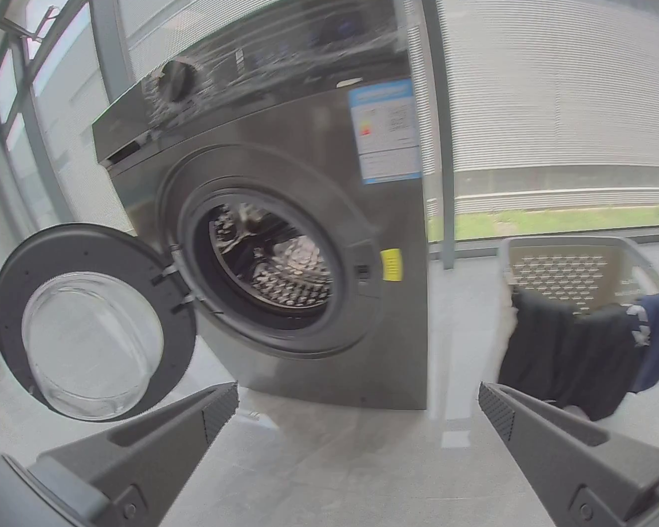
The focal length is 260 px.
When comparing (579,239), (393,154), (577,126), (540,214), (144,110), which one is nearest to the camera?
(393,154)

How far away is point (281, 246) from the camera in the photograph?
735 mm

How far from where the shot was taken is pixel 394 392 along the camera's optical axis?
1.842ft

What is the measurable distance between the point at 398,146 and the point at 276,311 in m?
0.447

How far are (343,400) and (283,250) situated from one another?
1.460 ft

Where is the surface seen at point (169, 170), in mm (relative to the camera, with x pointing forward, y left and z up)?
(372, 261, 148)

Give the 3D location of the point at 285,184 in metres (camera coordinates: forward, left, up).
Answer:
(0.337, 0.060, 0.106)

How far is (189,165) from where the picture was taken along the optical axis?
1.173 ft

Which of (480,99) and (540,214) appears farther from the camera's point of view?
(540,214)

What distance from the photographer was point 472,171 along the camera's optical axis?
947mm

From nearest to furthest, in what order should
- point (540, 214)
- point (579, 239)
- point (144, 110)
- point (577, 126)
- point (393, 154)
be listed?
point (393, 154)
point (144, 110)
point (579, 239)
point (577, 126)
point (540, 214)

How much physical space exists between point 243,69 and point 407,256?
316 mm

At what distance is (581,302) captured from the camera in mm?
538

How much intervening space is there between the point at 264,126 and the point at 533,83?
1.066 meters

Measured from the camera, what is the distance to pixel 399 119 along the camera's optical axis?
0.817ft

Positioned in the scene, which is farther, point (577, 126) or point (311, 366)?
point (577, 126)

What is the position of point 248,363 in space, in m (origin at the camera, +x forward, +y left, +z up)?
(0.660, 0.219, -0.267)

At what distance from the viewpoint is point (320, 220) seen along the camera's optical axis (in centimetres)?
35.7

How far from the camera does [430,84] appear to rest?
0.688m

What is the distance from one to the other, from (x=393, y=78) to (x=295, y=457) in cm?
79.5

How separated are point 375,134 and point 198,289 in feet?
1.539

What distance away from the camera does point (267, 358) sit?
611 mm

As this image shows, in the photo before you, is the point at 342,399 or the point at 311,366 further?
the point at 342,399
